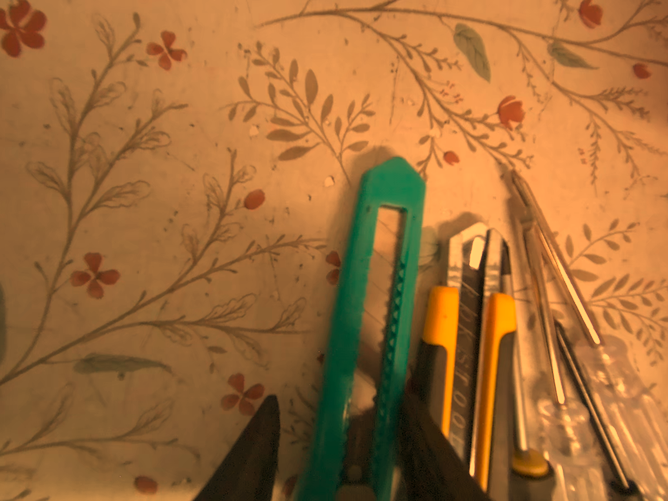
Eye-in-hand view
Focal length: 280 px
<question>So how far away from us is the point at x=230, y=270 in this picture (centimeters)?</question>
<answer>10.0</answer>
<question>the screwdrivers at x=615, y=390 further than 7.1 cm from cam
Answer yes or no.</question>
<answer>yes</answer>
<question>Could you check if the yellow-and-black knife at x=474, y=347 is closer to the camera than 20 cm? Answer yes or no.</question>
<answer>yes</answer>
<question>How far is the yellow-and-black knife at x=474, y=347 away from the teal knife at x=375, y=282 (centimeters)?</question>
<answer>4.2</answer>
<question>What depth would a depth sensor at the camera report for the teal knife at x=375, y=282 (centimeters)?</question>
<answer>10.5</answer>
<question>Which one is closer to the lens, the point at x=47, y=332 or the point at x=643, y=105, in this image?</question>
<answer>point at x=47, y=332</answer>
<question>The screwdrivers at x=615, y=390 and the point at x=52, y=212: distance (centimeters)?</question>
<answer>20.7</answer>
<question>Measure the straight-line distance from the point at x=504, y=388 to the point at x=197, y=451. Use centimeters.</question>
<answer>10.9</answer>
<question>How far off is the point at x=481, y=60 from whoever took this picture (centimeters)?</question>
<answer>10.9</answer>
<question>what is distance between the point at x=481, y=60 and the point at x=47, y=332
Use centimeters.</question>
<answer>18.0</answer>
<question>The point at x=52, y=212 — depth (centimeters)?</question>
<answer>9.5</answer>
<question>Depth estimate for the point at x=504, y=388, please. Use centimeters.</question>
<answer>9.6</answer>
